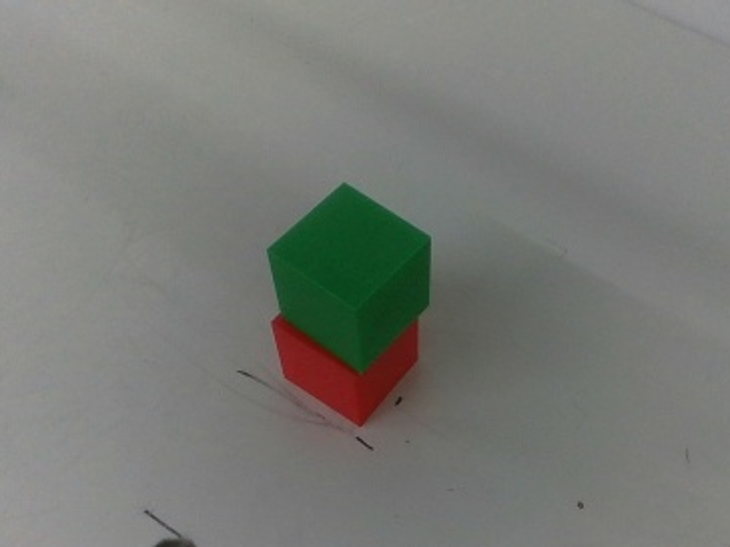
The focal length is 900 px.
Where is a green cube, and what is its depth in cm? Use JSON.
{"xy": [349, 261], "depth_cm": 37.2}
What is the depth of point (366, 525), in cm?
41.8
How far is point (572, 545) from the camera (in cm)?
41.0
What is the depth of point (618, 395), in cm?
45.4
